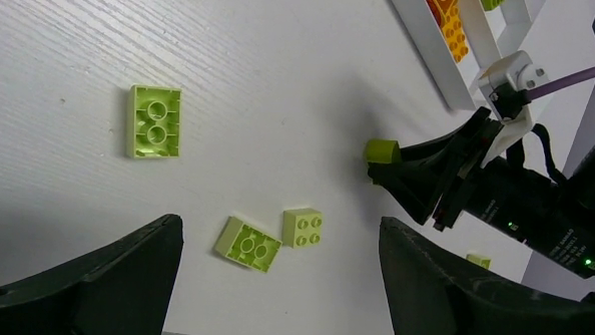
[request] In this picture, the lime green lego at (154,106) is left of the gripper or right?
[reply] left
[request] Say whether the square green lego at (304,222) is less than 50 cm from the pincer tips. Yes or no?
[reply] Yes.
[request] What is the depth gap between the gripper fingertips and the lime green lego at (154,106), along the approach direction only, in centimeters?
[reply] 12
